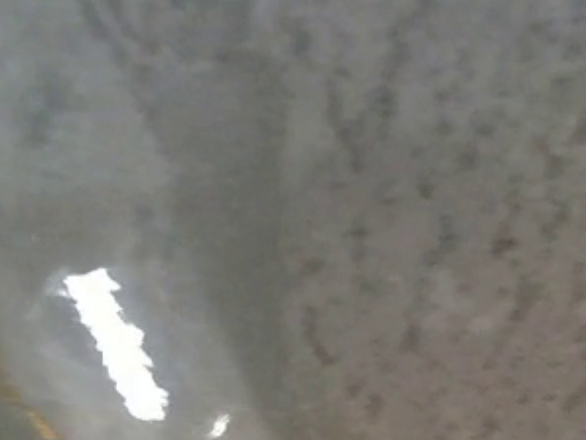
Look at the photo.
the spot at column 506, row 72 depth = 0.063m.
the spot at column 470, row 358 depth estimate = 0.077m.
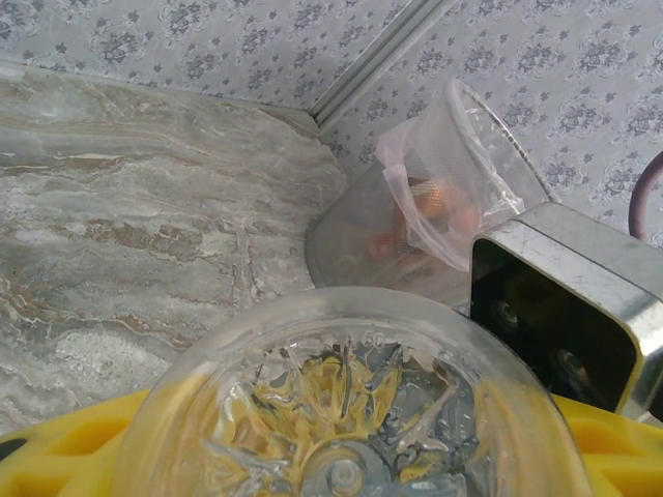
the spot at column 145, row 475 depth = 0.055m.
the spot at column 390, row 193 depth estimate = 0.489m.
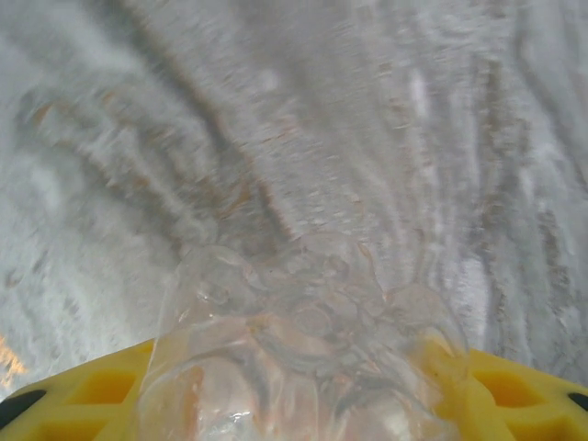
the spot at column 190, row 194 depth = 0.175m.
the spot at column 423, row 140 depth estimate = 0.252m.
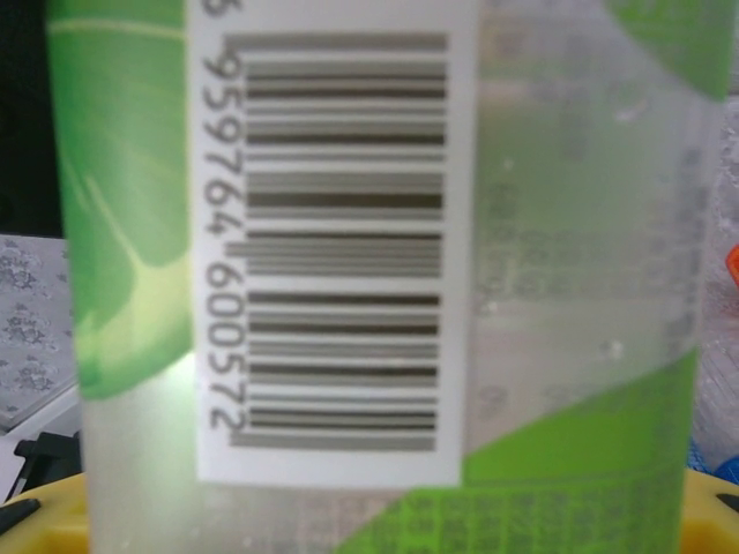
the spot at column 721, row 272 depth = 0.335m.
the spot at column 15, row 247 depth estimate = 0.504m.
